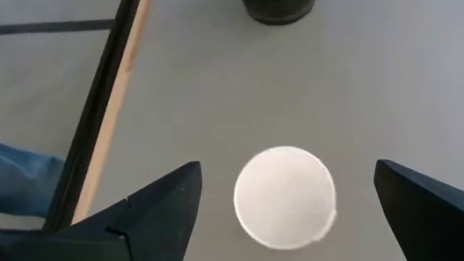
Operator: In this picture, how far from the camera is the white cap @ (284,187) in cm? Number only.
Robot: 12.5
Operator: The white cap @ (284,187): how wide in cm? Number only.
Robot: 4.4
